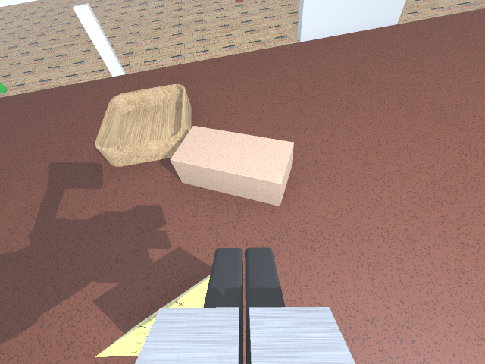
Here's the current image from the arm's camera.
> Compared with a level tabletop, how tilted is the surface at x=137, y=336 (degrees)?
90
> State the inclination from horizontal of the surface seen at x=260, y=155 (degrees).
0
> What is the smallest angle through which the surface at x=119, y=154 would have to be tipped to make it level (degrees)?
90
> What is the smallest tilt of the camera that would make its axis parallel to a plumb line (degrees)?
36
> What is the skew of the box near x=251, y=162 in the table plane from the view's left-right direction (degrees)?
20
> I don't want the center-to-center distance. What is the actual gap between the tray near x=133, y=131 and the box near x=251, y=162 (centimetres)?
2
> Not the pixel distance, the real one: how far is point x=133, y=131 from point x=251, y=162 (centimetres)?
26
